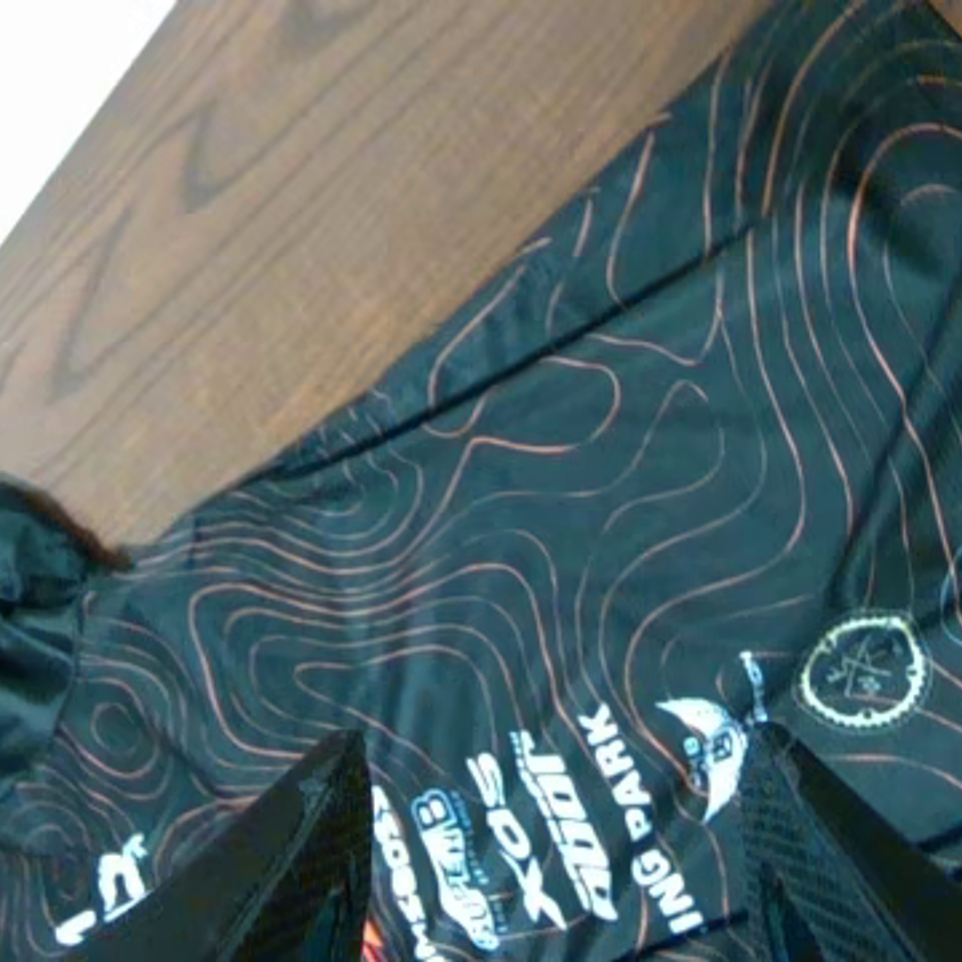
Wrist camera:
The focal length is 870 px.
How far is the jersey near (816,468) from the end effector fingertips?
About 20.8 centimetres

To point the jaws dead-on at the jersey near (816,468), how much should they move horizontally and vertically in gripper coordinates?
8.5 centimetres right, 4.3 centimetres down

